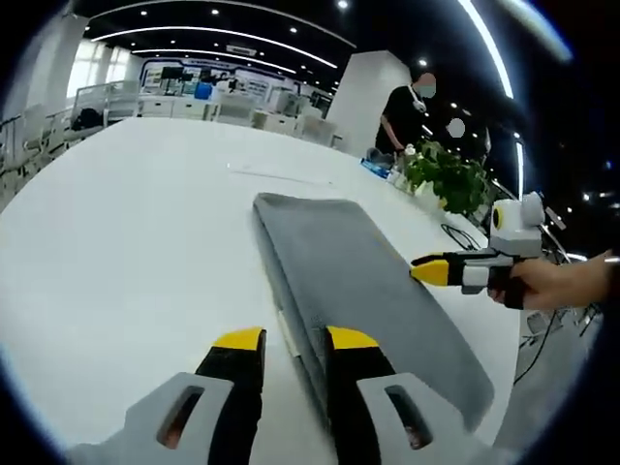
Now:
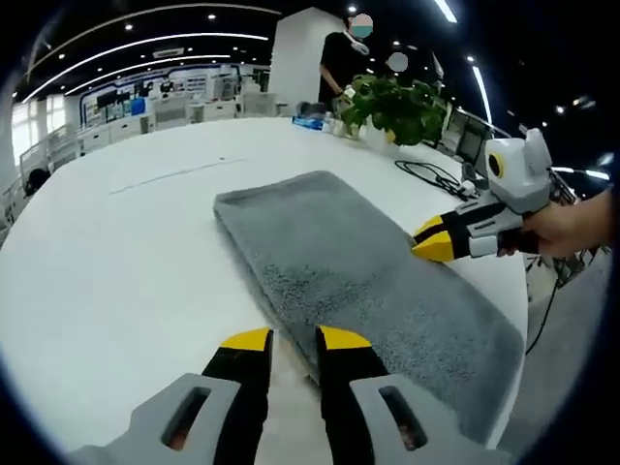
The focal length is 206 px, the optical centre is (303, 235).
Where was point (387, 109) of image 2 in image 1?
[447, 180]
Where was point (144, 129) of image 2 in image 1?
[205, 115]
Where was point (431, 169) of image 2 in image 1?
[467, 237]
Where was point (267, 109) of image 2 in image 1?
[321, 137]
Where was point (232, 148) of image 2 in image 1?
[330, 175]
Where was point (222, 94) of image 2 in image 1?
[284, 109]
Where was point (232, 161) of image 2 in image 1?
[336, 188]
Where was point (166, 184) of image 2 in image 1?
[292, 187]
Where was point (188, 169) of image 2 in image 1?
[304, 180]
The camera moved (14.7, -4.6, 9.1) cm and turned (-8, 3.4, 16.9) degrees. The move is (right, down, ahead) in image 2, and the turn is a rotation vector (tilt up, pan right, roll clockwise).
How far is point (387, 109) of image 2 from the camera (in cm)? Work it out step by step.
In image 1: (447, 180)
Lens distortion: too large to triangulate
Estimated depth ≈ 50.0 cm
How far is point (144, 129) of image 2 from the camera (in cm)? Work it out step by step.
In image 1: (205, 115)
Lens distortion: too large to triangulate
Estimated depth ≈ 164.2 cm
